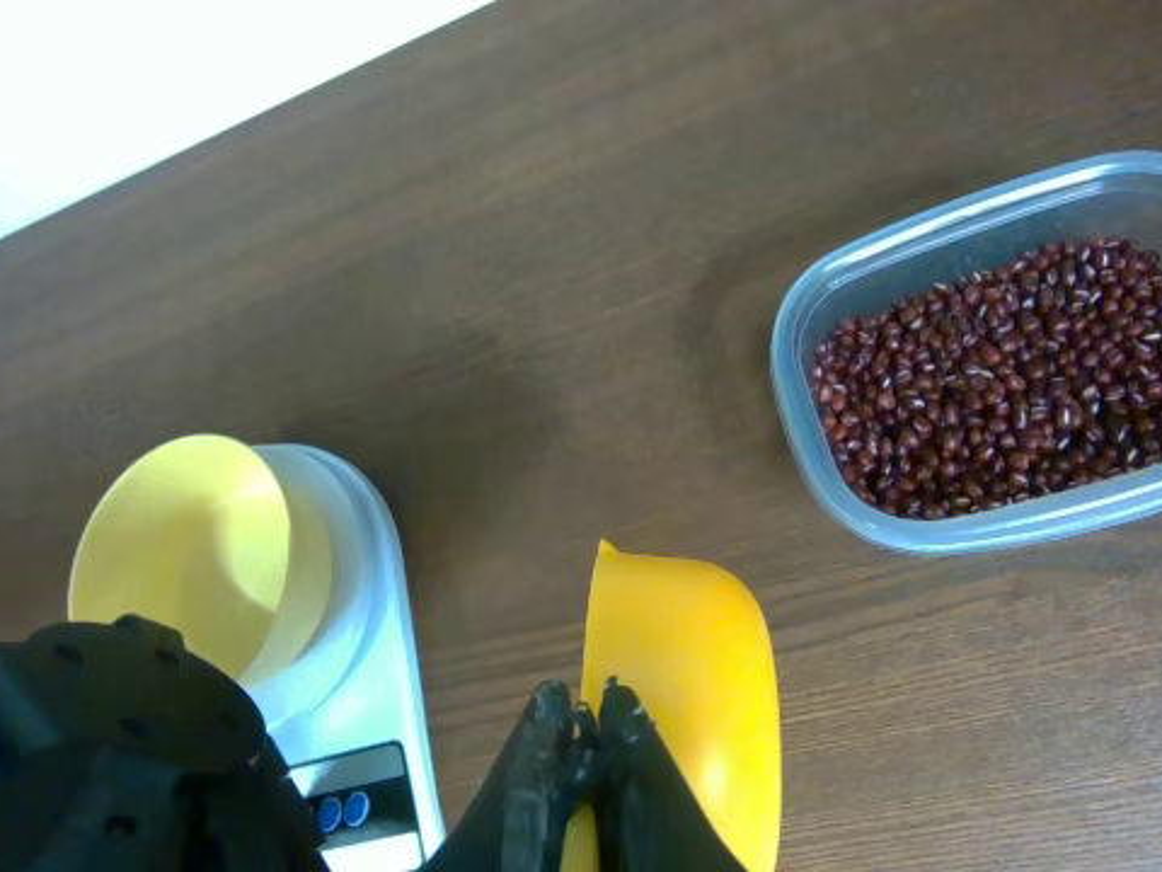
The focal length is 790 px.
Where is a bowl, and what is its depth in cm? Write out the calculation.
Pixel: (1158, 197)
Endpoints: (995, 187), (1108, 524)
Size in pixels = sqrt((1108 - 995)^2 + (524 - 187)^2) = 355 px
True size: about 12.3 cm
Depth = focal length * true size / size in pixels = 790 * 12.3 / 355 = 27.4 cm
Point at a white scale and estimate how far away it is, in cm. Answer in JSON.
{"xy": [344, 713], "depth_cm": 35.6}
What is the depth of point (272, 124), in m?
0.528
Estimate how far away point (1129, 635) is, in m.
0.289
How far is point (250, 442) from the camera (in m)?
0.452
